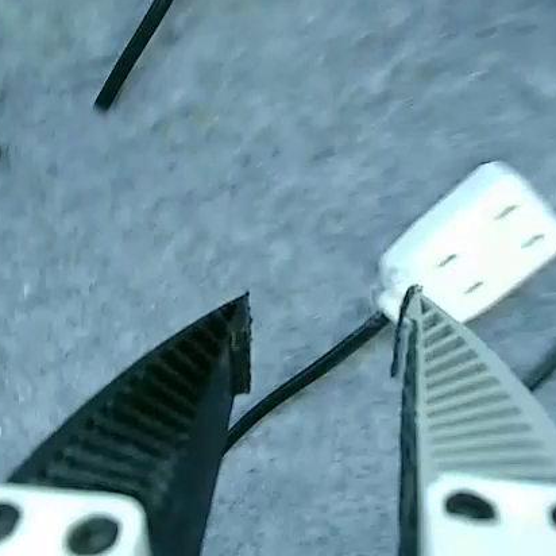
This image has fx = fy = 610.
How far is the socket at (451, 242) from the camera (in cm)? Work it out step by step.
Actual size ≈ 3.4 cm
Endpoints: (425, 212), (500, 298)
Size in pixels = sqrt((500 - 425)^2 + (298 - 212)^2) = 114 px
Depth = focal length * actual size / size in pixels = 610 * 3.4 / 114 = 18.2 cm
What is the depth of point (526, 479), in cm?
8.0
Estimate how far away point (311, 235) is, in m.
0.20
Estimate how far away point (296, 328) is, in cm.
20.7
